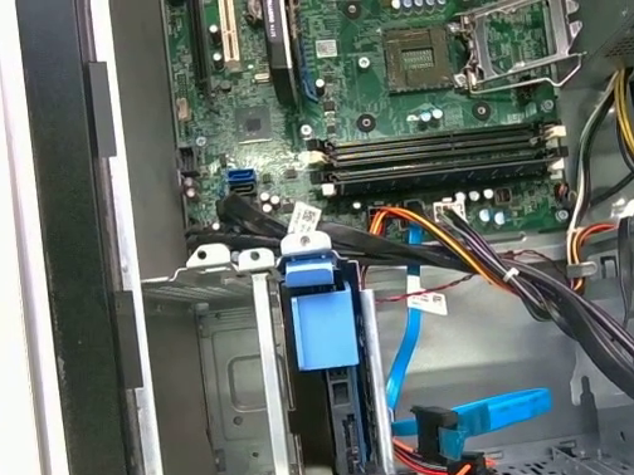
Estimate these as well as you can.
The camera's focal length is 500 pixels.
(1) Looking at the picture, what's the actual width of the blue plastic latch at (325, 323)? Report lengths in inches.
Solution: ~0.8 inches
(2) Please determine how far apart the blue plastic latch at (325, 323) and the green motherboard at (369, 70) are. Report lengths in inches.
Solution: ~8.4 inches
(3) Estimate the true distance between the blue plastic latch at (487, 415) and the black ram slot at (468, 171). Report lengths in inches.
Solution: ~6.0 inches
